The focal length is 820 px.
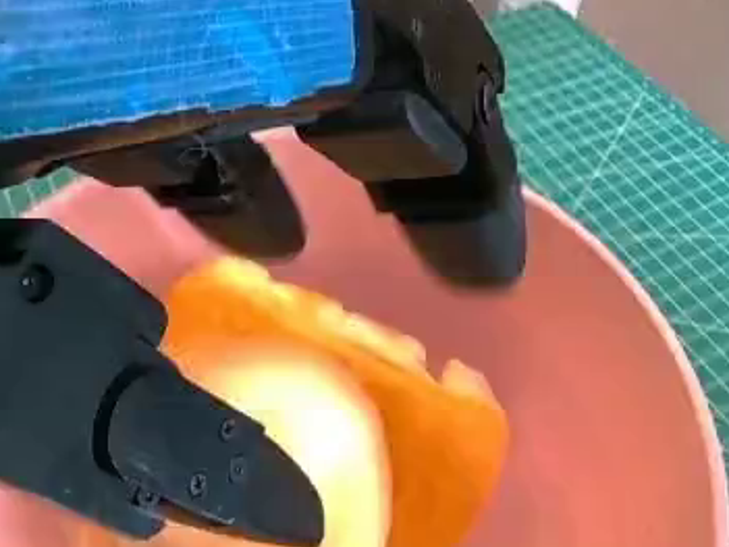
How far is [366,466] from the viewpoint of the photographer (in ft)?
0.649

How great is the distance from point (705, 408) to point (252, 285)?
120 millimetres

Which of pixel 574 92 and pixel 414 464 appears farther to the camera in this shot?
pixel 574 92

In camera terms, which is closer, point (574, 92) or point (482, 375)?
point (482, 375)

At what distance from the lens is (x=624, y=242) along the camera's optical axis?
1.161 ft

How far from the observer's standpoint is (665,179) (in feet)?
1.243

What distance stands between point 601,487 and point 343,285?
0.328 ft

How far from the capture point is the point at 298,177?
25.5cm

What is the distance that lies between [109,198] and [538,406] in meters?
0.141

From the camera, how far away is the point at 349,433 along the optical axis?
0.652ft

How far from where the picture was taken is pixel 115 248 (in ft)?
0.787

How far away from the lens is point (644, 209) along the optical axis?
36.7cm

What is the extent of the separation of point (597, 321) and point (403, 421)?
2.44 inches

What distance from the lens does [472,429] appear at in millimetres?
222

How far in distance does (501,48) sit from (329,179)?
226mm

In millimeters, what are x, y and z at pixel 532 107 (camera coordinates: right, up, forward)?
(85, 85, 410)

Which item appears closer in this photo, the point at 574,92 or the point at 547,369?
the point at 547,369

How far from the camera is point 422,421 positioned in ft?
0.721

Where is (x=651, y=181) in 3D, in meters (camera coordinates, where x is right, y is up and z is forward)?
(0.133, 0.043, 0.378)

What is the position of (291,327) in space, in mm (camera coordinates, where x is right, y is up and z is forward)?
(-20, -14, 221)

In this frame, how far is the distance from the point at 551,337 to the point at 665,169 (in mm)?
178
